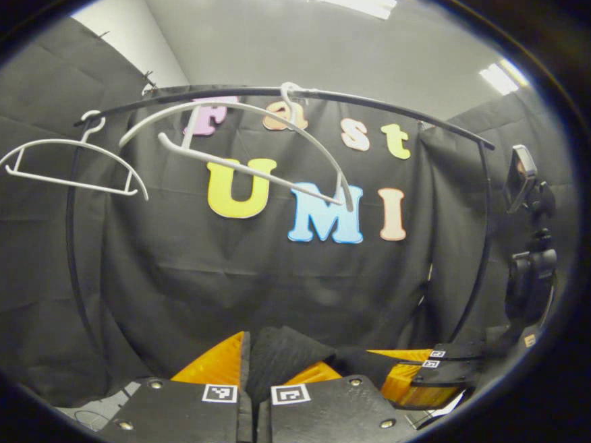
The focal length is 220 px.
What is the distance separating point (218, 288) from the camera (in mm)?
775

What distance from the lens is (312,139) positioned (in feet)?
1.072

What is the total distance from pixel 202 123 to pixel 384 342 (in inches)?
63.43

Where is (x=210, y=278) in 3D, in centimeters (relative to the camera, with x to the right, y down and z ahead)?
(-33.3, 26.3, 78.1)

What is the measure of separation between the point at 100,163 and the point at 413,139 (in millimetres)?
1833

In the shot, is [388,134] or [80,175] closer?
[80,175]

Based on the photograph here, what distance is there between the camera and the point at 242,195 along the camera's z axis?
2.981ft

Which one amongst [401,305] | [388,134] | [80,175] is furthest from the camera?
[388,134]

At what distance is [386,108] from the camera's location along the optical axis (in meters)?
0.324

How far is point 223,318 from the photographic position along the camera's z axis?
750 millimetres

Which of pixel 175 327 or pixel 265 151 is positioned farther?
pixel 265 151

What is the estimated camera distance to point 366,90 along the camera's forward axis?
7.127ft

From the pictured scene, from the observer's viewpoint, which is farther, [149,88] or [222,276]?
[149,88]

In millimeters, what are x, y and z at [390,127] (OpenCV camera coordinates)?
(625, -652, 1145)

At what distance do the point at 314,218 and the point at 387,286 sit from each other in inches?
20.01

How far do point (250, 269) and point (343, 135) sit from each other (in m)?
0.900

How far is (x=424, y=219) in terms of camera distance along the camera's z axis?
102.3 centimetres

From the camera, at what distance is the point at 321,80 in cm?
220.4

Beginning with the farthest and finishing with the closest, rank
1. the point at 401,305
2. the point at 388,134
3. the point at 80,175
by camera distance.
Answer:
1. the point at 388,134
2. the point at 401,305
3. the point at 80,175

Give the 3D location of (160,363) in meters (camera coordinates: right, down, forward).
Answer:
(-0.574, 0.764, 0.637)

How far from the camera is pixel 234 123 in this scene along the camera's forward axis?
3.357 ft

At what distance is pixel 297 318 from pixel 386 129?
4.123 ft

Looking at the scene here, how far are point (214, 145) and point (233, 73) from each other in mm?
2143
